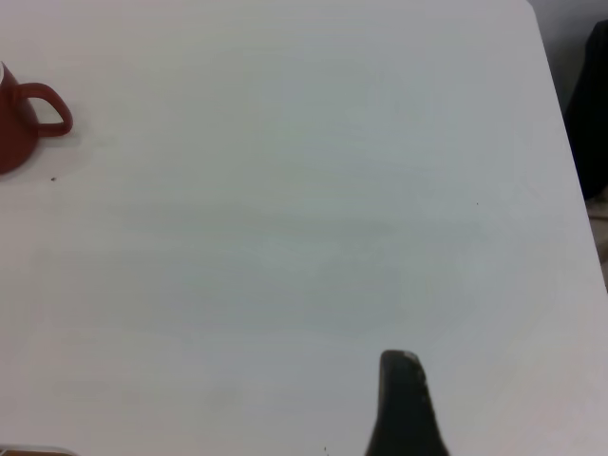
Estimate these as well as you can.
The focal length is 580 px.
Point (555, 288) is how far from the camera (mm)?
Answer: 512 millimeters.
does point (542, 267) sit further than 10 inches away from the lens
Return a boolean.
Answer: True
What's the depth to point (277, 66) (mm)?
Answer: 629 millimeters.
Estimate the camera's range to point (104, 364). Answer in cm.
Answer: 45.9 centimeters.
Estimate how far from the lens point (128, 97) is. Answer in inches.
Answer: 23.5 inches.
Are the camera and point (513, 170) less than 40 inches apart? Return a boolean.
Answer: True
